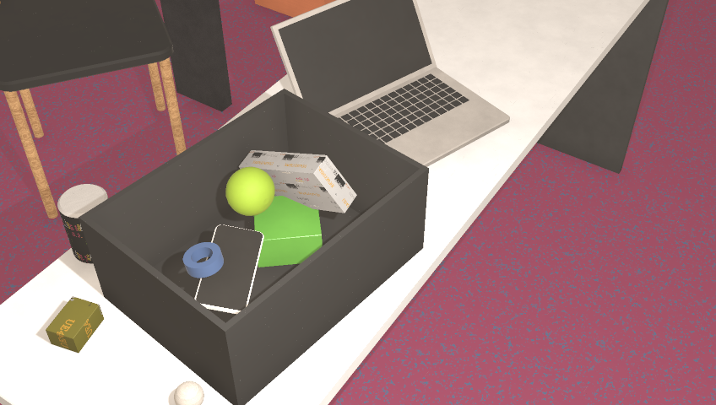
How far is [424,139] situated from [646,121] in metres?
1.388

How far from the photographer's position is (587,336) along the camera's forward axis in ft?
6.783

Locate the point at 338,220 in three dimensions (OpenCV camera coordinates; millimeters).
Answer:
(-33, 30, 1406)

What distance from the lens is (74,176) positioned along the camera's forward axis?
2.495 m

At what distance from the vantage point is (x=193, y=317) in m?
1.077

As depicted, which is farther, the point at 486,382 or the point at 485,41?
the point at 486,382

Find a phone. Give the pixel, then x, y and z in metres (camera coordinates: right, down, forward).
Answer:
(233, 271), at (-0.180, 0.099, 1.230)

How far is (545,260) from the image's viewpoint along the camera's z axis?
2249 millimetres

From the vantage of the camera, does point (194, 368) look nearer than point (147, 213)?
Yes

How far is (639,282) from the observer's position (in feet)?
7.194

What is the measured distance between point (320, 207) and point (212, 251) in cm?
19.0

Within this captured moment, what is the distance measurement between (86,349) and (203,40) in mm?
1505

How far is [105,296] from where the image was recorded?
128.3 cm

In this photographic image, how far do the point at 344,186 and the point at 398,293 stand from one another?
0.182 metres

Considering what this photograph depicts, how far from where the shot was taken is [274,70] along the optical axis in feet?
9.467

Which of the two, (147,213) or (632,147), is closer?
(147,213)

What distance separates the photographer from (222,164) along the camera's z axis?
1.346 meters

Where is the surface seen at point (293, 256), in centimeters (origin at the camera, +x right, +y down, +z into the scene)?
(-10.0, 8.3, 132.2)
